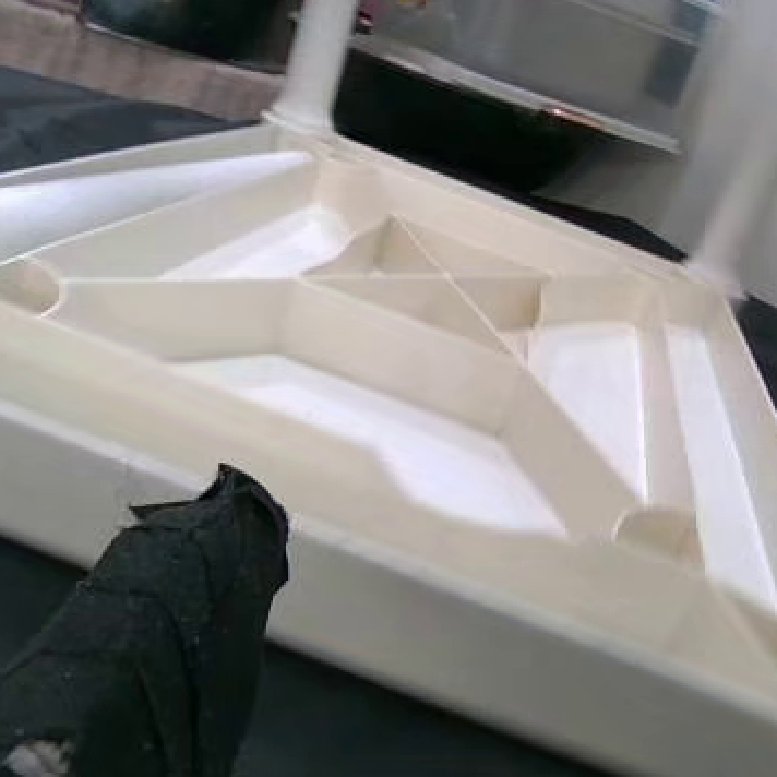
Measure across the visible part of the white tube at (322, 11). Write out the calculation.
Real size ≈ 3.1 cm
Endpoints: (301, 7), (354, 19)
Apparent size = √((354 − 301)² + (19 − 7)²) = 54 px
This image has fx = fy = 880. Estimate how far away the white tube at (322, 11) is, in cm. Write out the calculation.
Depth = focal length × real size / apparent size = 880 × 3.1 / 54 = 50.5 cm
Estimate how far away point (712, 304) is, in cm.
47.2
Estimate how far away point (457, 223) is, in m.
0.479
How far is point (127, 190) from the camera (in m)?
0.315
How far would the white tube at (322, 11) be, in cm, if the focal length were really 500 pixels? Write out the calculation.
Depth = focal length × real size / apparent size = 500 × 3.1 / 54 = 28.7 cm
